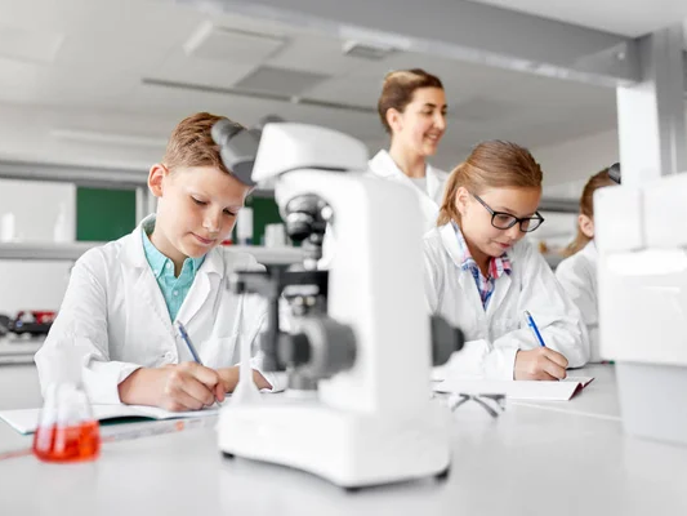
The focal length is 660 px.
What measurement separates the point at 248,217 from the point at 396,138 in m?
0.82

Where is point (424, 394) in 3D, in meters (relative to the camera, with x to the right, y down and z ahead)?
(0.07, 0.11, 0.55)

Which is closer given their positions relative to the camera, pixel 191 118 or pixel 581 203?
pixel 191 118

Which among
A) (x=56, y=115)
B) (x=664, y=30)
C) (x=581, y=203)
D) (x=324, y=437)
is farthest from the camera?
(x=56, y=115)

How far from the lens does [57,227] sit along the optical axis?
3179 millimetres

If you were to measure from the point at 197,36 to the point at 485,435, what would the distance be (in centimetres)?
375

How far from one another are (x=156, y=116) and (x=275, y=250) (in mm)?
3533

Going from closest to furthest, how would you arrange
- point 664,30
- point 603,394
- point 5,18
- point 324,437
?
point 324,437 < point 664,30 < point 603,394 < point 5,18

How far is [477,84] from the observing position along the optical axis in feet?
16.3

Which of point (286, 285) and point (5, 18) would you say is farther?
point (5, 18)

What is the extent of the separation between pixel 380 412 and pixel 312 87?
473 centimetres

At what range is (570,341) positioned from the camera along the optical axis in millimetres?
1563

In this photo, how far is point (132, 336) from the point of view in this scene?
1.39 m

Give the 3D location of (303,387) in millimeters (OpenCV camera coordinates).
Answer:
(-38, 123, 625)

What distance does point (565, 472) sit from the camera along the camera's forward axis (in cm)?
57

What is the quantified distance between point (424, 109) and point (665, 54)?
169 cm

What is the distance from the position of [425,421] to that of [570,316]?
4.08ft

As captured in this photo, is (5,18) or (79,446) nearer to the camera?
(79,446)

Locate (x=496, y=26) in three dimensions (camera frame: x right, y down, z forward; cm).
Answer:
(17, -26, 74)

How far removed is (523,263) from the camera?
72.6 inches

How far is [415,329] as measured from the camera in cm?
54

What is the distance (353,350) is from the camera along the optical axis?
1.70 feet

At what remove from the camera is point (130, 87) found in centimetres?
498
